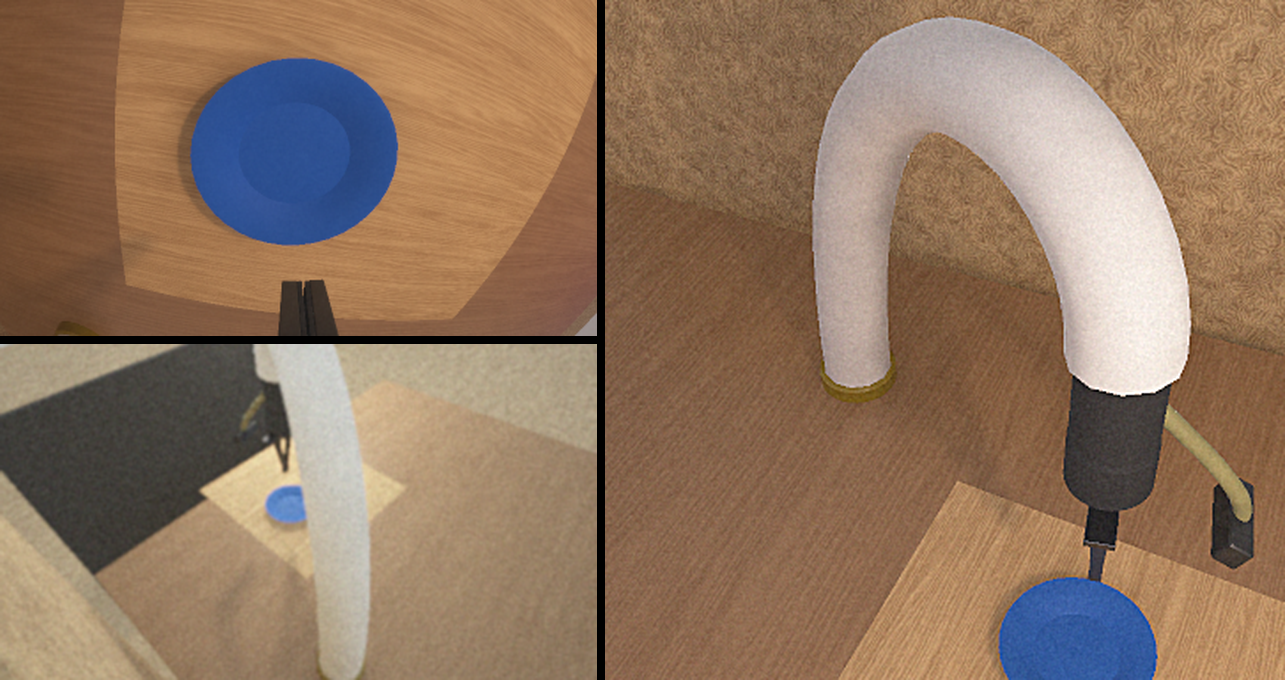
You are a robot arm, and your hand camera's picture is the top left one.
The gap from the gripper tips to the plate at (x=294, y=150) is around 5 inches.
